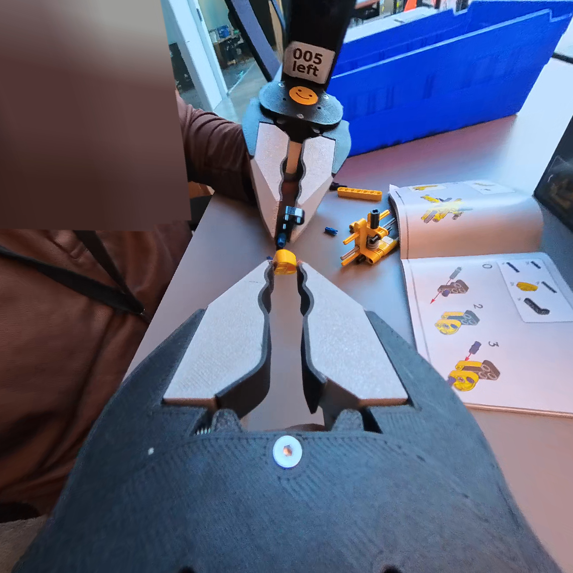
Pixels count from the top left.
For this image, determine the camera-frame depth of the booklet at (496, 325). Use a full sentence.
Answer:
The z-distance from the camera to the booklet at (496, 325) is 162 millimeters.
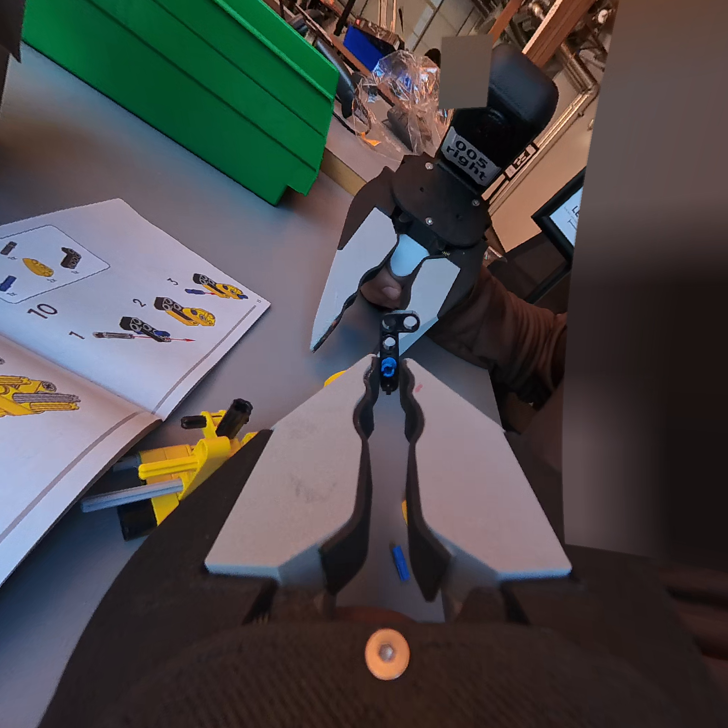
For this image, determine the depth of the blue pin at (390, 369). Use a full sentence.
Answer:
The z-distance from the camera to the blue pin at (390, 369) is 138 millimeters.
